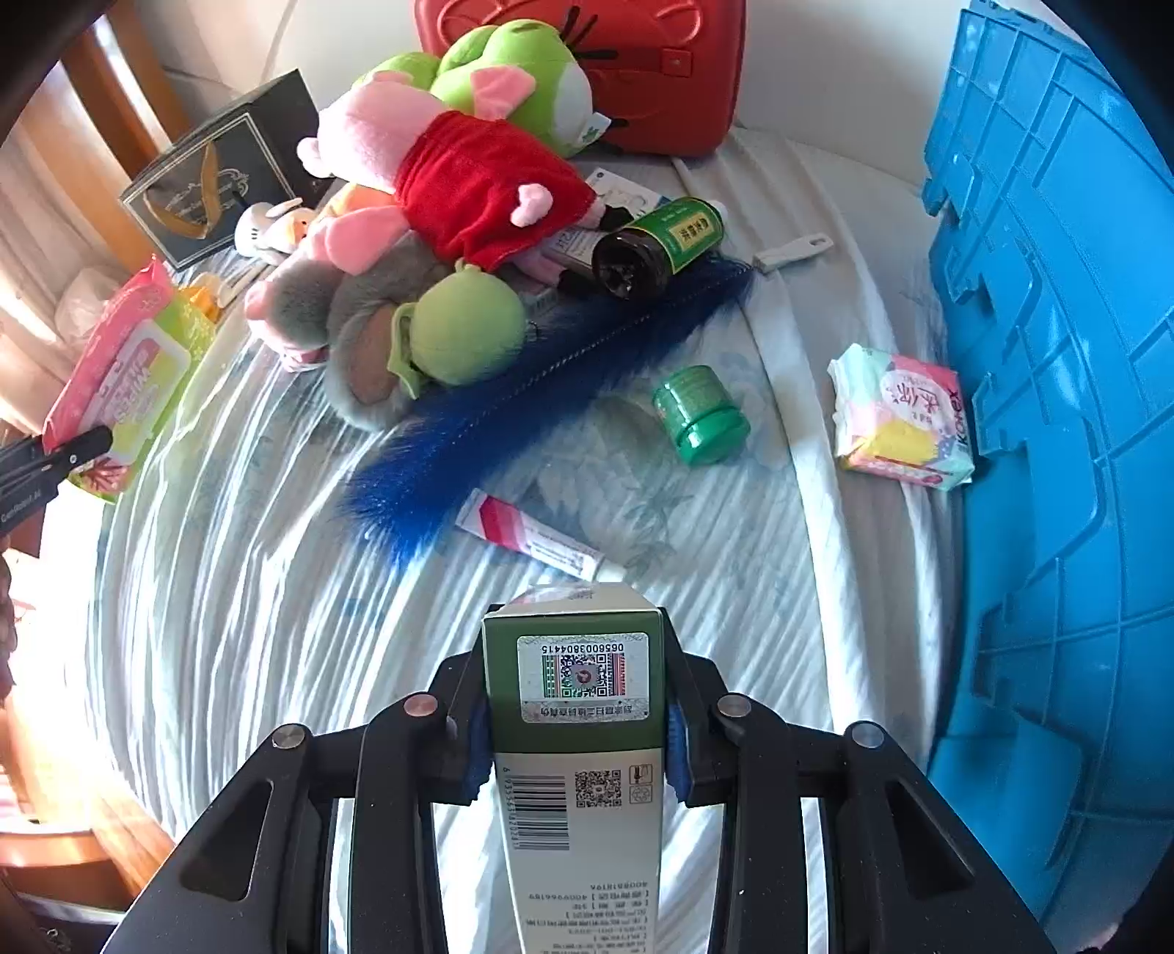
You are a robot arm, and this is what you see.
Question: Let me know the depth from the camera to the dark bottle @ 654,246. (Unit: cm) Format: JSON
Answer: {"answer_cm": 22.8}

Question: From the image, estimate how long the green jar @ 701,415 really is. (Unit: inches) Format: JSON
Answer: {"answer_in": 2.1}

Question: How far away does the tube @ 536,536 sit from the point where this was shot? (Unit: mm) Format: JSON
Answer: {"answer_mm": 234}

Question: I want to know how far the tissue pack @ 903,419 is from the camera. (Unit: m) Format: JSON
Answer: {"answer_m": 0.201}

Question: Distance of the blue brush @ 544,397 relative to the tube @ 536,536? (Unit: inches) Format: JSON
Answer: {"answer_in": 3.1}

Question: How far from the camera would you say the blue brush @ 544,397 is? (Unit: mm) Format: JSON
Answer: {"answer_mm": 251}

